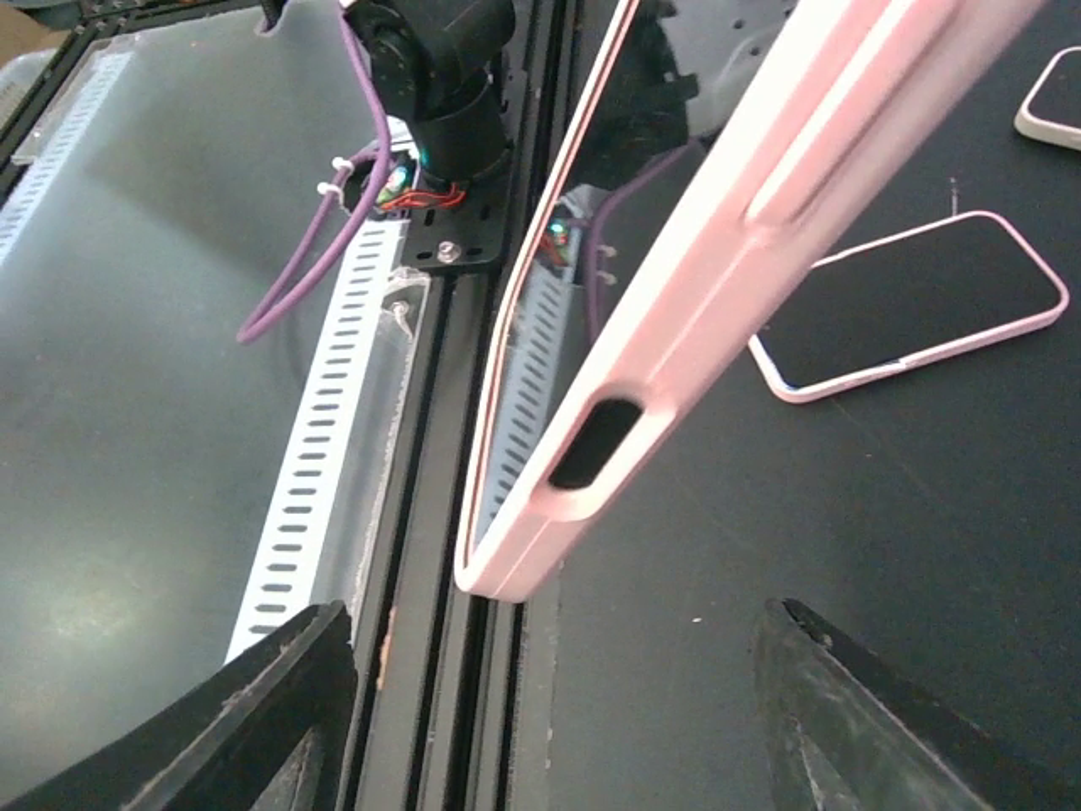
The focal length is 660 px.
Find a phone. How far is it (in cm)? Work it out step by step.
Pixel: (936, 291)
Edges: (750, 351), (1040, 258)
Apparent size = √((1040 - 750)² + (351 - 258)²) = 305 px
Real size ≈ 15.9 cm
Distance = focal length · real size / apparent size = 660 · 15.9 / 305 = 34.4 cm
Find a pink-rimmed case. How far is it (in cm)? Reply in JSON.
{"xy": [936, 353], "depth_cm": 33.0}
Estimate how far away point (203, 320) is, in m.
0.470
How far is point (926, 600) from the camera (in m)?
0.282
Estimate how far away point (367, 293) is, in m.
0.445
